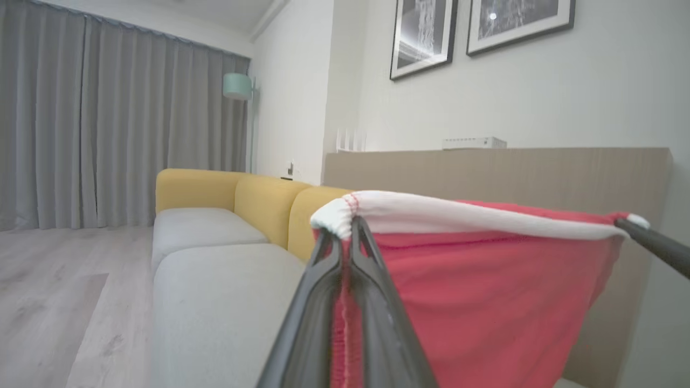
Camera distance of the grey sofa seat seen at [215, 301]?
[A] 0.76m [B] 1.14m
A
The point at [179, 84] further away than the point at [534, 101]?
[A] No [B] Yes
B
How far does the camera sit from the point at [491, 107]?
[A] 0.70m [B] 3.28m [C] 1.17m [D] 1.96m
C
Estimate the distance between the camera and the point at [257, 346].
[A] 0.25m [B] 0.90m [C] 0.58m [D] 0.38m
C
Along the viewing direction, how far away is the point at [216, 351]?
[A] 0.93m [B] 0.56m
B
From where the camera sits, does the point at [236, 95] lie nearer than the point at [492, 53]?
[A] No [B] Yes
A
